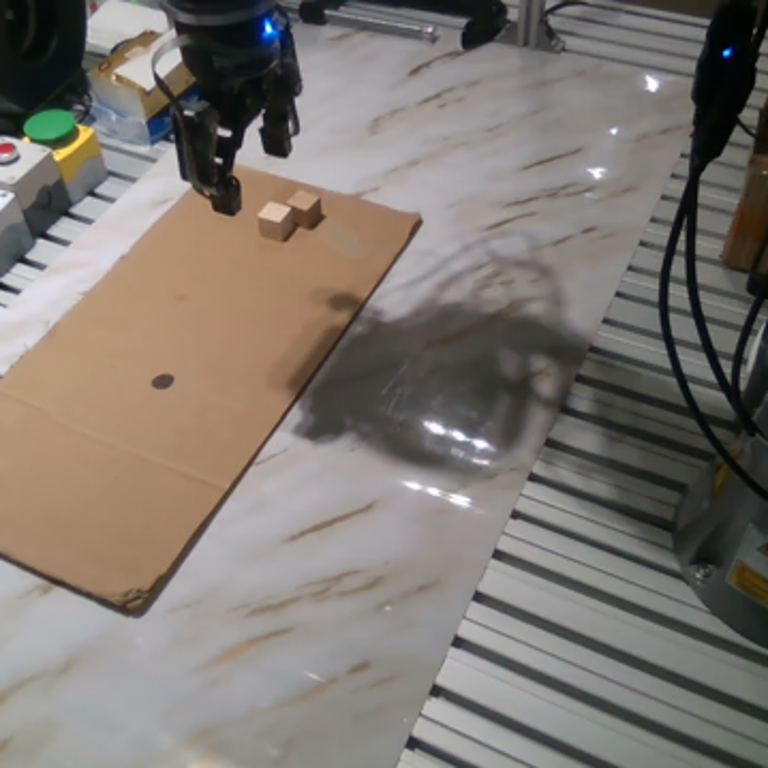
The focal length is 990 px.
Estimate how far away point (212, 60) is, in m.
0.724
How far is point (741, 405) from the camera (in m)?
0.727
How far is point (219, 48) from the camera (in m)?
0.716
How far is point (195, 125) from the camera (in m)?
0.732
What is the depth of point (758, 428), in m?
0.701
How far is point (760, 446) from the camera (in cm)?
69.8
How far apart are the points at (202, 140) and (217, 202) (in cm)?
7.1
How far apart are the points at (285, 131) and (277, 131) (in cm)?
0.9
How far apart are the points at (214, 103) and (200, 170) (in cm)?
5.1
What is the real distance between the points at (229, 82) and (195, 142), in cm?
5.1
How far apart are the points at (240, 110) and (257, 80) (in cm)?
3.4
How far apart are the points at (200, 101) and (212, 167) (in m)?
0.050
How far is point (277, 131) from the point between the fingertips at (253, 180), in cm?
4.9
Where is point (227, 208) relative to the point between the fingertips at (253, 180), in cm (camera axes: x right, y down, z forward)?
-1.7, 3.0, -3.5
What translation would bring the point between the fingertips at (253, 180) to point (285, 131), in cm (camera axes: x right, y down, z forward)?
2.7, -4.3, 0.3
